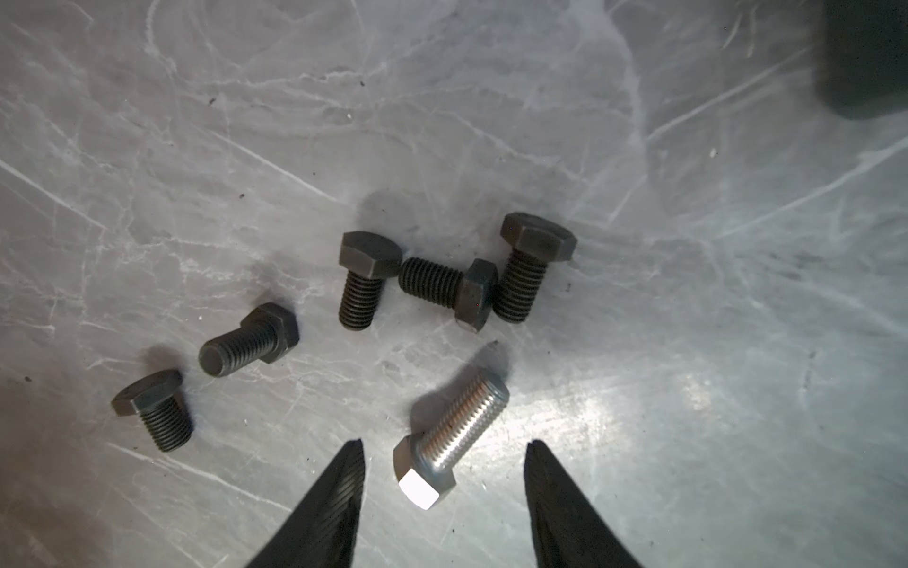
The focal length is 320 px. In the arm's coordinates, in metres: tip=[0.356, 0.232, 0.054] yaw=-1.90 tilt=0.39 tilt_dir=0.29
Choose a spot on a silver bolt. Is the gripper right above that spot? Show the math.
Silver bolt: at (427, 454)
Where the gripper would land: (456, 408)
Error right in the image ≈ -0.011 m
Error up in the image ≈ -0.017 m
Image right, in the arm's axes = (cos(yaw), sin(yaw)) = (cos(-1.90), sin(-1.90)) = (-0.323, -0.946)
Image up, in the arm's axes = (-sin(yaw), cos(yaw)) = (0.946, -0.323)
Move = error right × image right + error up × image up = -0.011 × (-0.323, -0.946) + (-0.017) × (0.946, -0.323) = (-0.013, 0.016) m
Target = tip + move = (0.356, 0.232) + (-0.013, 0.016) = (0.343, 0.248) m
Length of the move = √((-0.013)² + 0.016²) = 0.021 m
Lined up (within 0.02 m)? 0.021 ≥ 0.02, so no
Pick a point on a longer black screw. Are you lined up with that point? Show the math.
Longer black screw: at (446, 287)
Where the gripper would land: (456, 408)
Error right in the image ≈ -0.004 m
Error up in the image ≈ 0.043 m
Image right, in the arm's axes = (cos(yaw), sin(yaw)) = (cos(-1.90), sin(-1.90)) = (-0.323, -0.946)
Image up, in the arm's axes = (-sin(yaw), cos(yaw)) = (0.946, -0.323)
Move = error right × image right + error up × image up = -0.004 × (-0.323, -0.946) + 0.043 × (0.946, -0.323) = (0.042, -0.010) m
Target = tip + move = (0.356, 0.232) + (0.042, -0.010) = (0.398, 0.222) m
Length of the move = √(0.042² + (-0.010)²) = 0.043 m
Lined up (within 0.02 m)? 0.043 ≥ 0.02, so no
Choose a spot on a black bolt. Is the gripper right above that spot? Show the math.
Black bolt: at (146, 399)
Where the gripper would land: (456, 408)
Error right in the image ≈ -0.141 m
Error up in the image ≈ -0.009 m, ignoring height (the point only appears above the landing spot because of the viewpoint)
Image right, in the arm's axes = (cos(yaw), sin(yaw)) = (cos(-1.90), sin(-1.90)) = (-0.323, -0.946)
Image up, in the arm's axes = (-sin(yaw), cos(yaw)) = (0.946, -0.323)
Move = error right × image right + error up × image up = -0.141 × (-0.323, -0.946) + (-0.009) × (0.946, -0.323) = (0.037, 0.136) m
Target = tip + move = (0.356, 0.232) + (0.037, 0.136) = (0.393, 0.368) m
Length of the move = √(0.037² + 0.136²) = 0.141 m
Lined up (within 0.02 m)? 0.141 ≥ 0.02, so no
